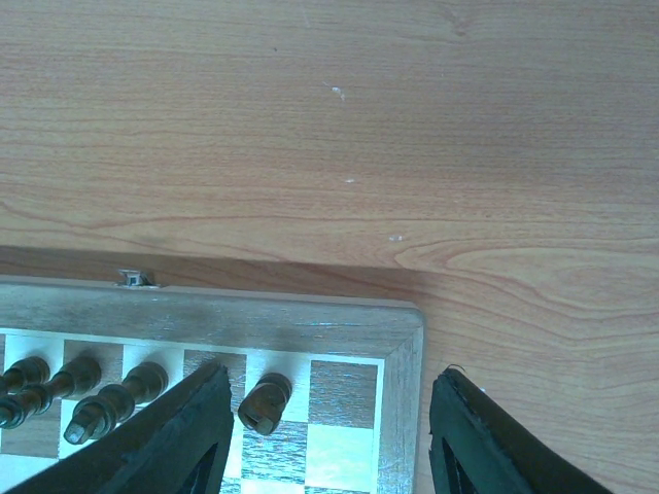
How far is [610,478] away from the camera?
7.99 inches

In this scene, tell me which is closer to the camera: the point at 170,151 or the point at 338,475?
the point at 338,475

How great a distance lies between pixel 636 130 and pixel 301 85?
170 millimetres

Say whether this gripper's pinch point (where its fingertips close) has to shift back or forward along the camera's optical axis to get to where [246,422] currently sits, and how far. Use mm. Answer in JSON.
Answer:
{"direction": "forward", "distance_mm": 57}

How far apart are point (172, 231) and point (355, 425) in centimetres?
13.7

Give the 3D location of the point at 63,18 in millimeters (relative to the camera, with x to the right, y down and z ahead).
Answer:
(-146, -125, 219)

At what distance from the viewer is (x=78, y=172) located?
220 mm

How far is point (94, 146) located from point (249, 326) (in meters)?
0.133

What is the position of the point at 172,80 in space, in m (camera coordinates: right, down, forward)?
(-0.085, -0.089, 0.215)

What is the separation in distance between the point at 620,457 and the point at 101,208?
30.1 centimetres

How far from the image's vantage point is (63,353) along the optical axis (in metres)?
0.196

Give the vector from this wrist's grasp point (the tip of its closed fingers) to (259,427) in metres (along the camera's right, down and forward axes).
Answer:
(-0.028, 0.035, 0.057)

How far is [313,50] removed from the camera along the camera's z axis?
20.9 centimetres

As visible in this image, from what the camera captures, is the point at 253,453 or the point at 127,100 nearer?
the point at 253,453

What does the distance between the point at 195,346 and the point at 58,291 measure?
0.074 m

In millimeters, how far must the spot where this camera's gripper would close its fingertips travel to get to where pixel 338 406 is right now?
100

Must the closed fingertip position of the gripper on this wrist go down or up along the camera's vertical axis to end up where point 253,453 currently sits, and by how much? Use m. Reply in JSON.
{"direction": "down", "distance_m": 0.064}

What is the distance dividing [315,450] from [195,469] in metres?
0.123

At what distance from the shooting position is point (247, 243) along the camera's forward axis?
0.702ft

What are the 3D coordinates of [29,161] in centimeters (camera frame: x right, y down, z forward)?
(-16.7, -4.7, 22.2)

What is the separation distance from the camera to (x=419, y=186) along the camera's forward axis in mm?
207

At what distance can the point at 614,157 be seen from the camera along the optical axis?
0.200 meters

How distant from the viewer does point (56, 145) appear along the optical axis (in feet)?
0.724

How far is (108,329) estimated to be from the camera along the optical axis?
0.637ft

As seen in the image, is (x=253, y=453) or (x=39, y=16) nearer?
(x=253, y=453)
